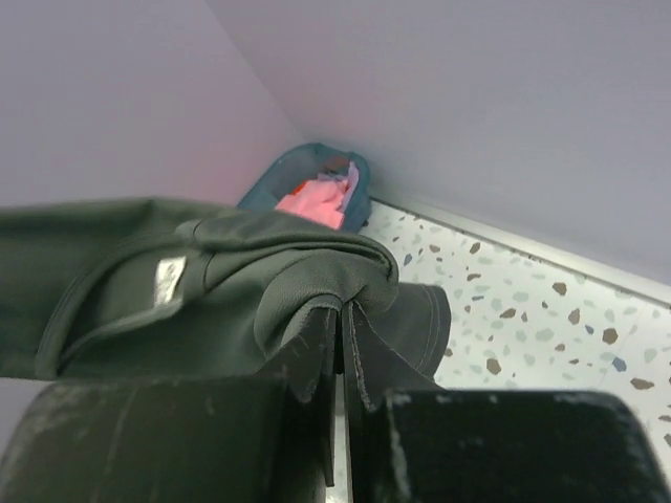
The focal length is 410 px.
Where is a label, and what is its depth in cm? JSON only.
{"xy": [171, 267], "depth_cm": 21.4}
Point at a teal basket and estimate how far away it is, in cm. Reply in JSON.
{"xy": [304, 161], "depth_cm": 79.8}
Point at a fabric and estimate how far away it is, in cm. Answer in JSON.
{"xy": [133, 287], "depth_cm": 22.2}
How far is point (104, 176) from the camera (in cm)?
63.1
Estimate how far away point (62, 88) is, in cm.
55.6
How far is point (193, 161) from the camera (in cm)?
71.3
